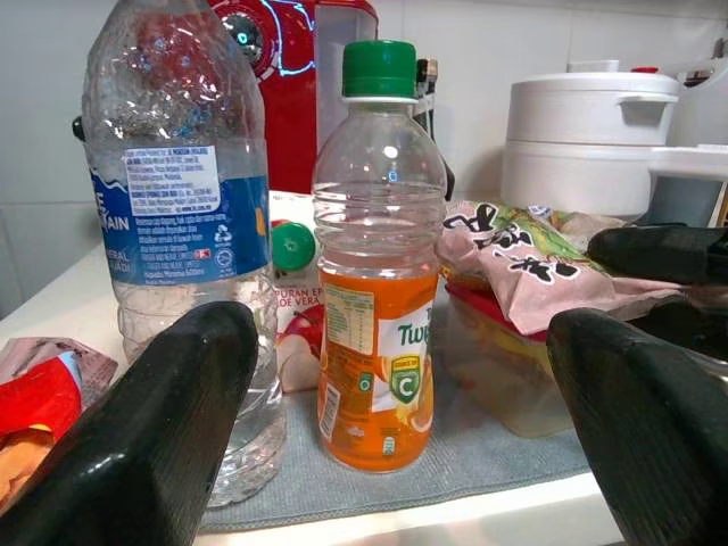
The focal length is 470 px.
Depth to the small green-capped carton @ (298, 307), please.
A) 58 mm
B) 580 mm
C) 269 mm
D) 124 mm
C)
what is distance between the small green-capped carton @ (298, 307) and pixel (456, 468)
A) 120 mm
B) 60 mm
A)
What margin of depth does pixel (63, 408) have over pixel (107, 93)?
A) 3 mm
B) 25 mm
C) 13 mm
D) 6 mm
B)
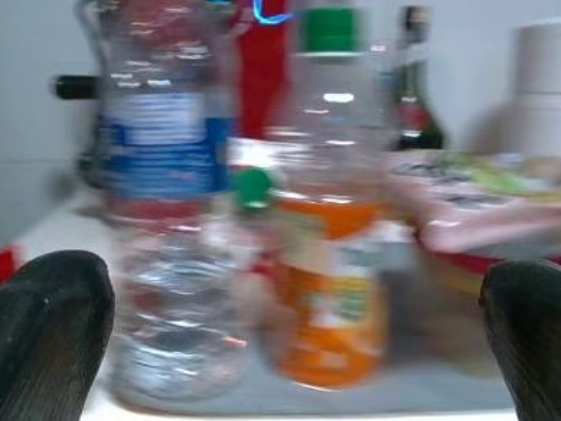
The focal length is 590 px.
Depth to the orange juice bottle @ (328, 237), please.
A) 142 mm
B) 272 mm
B)
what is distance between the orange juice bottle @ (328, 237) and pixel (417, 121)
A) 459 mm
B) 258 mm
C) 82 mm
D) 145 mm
A)
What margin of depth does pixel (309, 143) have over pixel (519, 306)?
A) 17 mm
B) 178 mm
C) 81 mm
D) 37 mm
B)
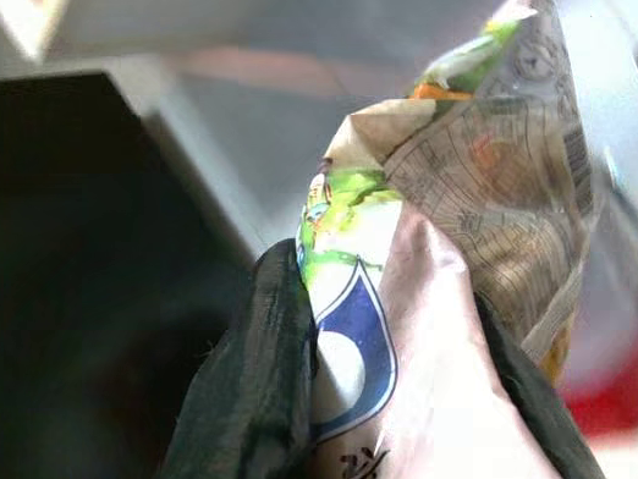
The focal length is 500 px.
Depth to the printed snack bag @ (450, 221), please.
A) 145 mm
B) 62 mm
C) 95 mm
C)
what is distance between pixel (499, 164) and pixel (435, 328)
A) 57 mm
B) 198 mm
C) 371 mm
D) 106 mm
A)
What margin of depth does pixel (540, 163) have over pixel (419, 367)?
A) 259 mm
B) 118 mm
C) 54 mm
C)
